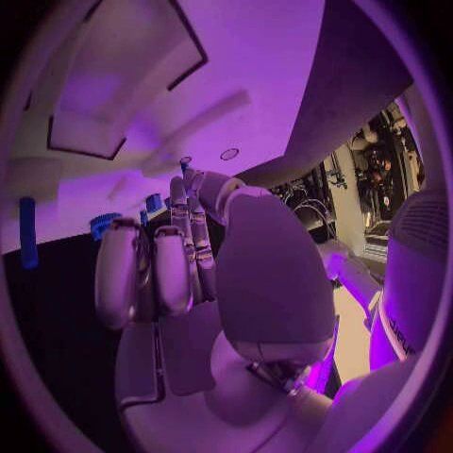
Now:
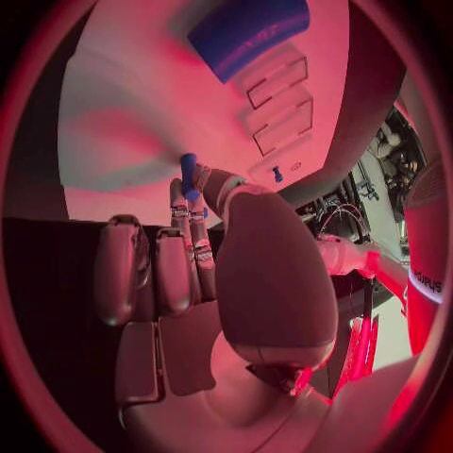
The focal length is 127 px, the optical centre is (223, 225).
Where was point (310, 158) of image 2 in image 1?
[257, 140]
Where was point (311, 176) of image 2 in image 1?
[268, 164]
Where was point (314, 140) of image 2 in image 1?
[260, 109]
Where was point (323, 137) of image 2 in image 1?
[279, 105]
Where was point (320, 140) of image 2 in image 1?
[273, 110]
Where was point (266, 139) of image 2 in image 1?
[94, 132]
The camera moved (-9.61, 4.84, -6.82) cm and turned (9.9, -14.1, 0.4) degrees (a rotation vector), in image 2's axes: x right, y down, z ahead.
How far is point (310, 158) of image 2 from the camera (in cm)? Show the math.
In image 1: (257, 140)
Lens distortion: too large to triangulate
Estimated depth: about 20.2 cm
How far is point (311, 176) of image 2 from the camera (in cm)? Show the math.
In image 1: (268, 164)
Lens distortion: too large to triangulate
Estimated depth: about 29.6 cm
